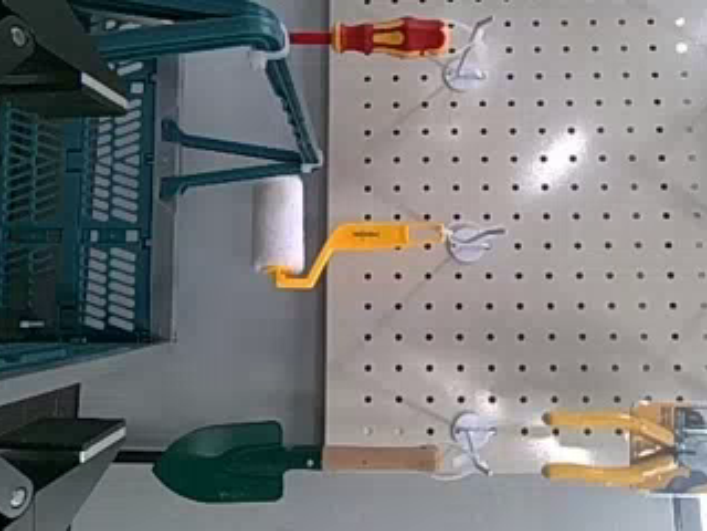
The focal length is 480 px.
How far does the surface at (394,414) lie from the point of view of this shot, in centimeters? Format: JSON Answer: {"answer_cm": 44.8}
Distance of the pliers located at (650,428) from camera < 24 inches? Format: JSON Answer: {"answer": true}
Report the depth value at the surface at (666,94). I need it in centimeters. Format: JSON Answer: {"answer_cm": 48.0}
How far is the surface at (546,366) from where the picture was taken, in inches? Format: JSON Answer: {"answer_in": 17.7}
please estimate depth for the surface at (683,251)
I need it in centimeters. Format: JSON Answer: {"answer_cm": 45.9}
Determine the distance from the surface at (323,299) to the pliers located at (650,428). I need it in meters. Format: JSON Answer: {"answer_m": 0.308}
